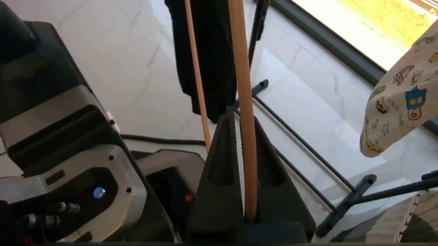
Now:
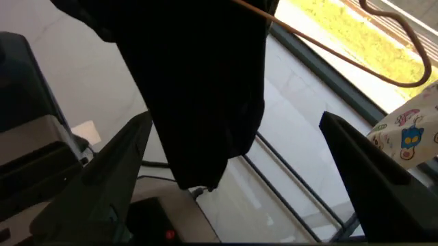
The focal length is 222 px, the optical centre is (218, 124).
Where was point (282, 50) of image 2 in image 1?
[287, 24]
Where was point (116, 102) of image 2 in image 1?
[132, 87]
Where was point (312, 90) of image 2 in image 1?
[320, 62]
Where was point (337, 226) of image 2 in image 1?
[346, 190]
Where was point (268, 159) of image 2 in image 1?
[278, 131]
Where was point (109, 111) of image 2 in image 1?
[126, 95]
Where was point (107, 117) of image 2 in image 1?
[124, 101]
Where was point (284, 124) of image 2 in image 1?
[292, 97]
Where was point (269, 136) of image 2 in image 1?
[278, 109]
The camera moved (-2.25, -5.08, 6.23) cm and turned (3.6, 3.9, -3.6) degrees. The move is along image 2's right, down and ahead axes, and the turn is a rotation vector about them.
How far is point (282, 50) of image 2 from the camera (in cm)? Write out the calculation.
Match in image 1: (287, 24)
Lens distortion: small
Corrected for the turn = (287, 24) rotated by (-3.6, -3.9, 3.6) degrees = (275, 46)
Shift in x = 275 − 282 = -7 px, too small to triangulate
Depth by eye ≈ 151.2 cm
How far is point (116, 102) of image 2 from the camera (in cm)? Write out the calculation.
Match in image 1: (132, 87)
Lens distortion: small
Corrected for the turn = (132, 87) rotated by (-3.6, -3.9, 3.6) degrees = (117, 94)
Shift in y = 94 − 102 = -8 px, too small to triangulate
Depth by eye ≈ 114.5 cm
